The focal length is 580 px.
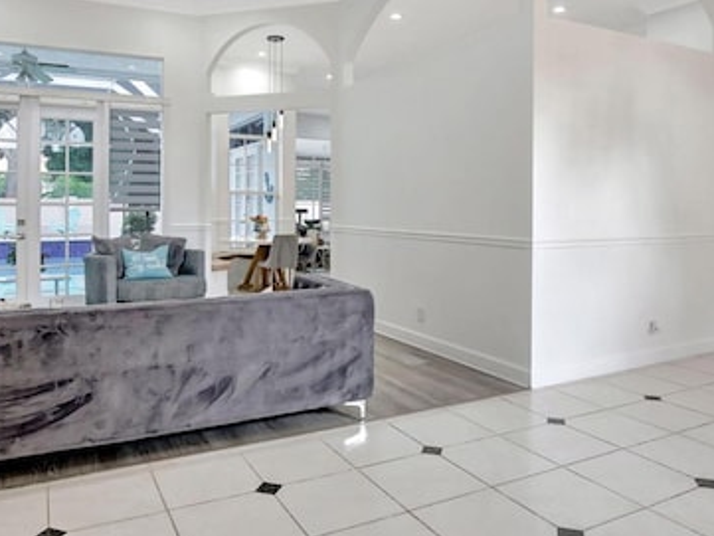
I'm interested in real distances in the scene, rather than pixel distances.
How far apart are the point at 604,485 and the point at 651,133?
2901 millimetres

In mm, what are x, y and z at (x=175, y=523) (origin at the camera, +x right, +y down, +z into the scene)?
(-702, 969, 2255)

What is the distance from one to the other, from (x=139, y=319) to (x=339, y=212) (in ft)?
12.0

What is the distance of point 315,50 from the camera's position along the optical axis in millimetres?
8202

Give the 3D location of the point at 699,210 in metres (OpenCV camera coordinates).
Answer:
(2.73, -0.48, 4.82)

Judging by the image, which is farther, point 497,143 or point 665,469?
point 497,143

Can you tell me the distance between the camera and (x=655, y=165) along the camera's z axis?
452cm

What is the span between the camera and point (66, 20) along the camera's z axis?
18.9 ft

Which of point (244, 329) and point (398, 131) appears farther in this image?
point (398, 131)

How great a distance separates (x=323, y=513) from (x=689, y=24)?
6.22 m

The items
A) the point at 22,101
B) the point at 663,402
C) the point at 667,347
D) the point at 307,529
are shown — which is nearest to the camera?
the point at 307,529

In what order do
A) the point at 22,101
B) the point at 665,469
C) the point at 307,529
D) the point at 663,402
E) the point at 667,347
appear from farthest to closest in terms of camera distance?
the point at 22,101 → the point at 667,347 → the point at 663,402 → the point at 665,469 → the point at 307,529

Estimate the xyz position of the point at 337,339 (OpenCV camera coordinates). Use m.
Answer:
(-0.12, 0.39, 3.25)

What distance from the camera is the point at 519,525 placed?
233 cm

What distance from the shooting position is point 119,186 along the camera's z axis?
631 centimetres

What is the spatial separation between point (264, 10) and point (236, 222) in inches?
149

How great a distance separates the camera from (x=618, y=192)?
4.32 meters

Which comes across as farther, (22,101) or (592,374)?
(22,101)

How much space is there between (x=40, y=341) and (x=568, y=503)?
234 cm

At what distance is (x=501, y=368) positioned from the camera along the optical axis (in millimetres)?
4189

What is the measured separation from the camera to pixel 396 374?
4.27 m

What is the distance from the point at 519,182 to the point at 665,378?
5.75 feet

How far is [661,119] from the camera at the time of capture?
14.9 ft
